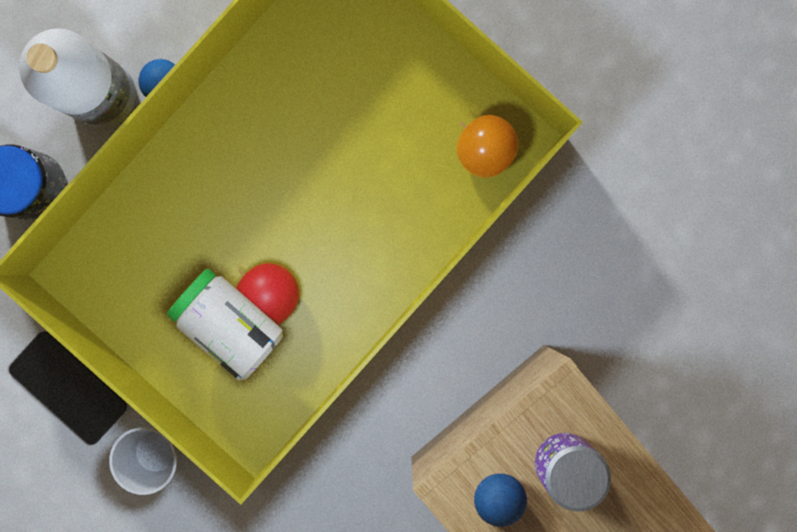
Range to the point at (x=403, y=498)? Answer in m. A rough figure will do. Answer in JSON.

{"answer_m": 1.8}

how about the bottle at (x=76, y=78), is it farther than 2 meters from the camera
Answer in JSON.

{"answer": false}

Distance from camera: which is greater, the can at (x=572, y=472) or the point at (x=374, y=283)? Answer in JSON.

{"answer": "point at (x=374, y=283)"}

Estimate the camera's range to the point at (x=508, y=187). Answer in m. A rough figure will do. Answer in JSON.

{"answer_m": 1.8}

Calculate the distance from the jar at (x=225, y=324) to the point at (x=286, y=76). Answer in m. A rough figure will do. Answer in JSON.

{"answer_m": 0.4}

